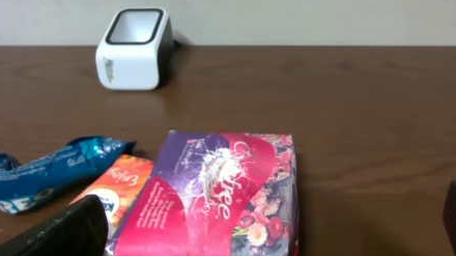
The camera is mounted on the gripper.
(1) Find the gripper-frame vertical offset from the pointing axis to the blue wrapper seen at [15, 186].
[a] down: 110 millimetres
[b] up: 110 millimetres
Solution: [a]
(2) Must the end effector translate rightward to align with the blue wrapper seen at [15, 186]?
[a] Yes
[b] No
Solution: [b]
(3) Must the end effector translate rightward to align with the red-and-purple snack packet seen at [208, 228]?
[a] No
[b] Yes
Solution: [a]
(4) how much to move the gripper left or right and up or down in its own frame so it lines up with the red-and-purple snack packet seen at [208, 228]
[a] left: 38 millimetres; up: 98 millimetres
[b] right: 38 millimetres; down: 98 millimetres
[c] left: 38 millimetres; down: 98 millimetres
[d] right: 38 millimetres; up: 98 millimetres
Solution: [c]
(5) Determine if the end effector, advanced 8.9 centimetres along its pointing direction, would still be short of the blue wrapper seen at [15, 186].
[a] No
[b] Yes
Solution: [b]
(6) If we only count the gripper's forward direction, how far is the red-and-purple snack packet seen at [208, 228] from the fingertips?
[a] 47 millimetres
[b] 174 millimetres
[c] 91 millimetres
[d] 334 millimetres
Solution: [c]
